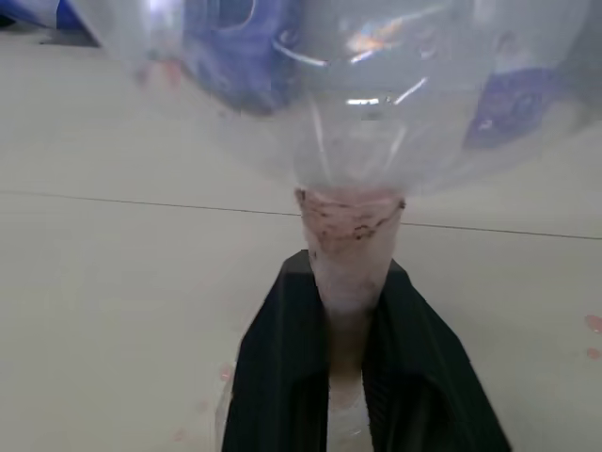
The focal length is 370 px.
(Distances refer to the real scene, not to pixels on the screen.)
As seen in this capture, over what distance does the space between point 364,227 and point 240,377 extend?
3.1cm

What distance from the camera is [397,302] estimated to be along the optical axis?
0.219 feet

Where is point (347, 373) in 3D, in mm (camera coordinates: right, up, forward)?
(11, -30, 76)

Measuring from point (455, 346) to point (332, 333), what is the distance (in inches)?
0.84

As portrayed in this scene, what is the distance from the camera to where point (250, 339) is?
0.209 feet

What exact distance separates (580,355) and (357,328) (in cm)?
11.2

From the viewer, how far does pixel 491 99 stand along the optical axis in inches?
5.27

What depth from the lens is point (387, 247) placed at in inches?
2.42

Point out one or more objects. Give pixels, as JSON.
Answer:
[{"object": "wine glass", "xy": [351, 189]}]

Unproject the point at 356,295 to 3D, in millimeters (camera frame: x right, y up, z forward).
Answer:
(11, -12, 64)

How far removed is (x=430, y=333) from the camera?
0.204 ft

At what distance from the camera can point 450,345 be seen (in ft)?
0.203

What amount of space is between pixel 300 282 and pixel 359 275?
14 mm

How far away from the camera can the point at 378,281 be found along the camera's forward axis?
0.214ft

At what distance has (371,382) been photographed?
7.0cm
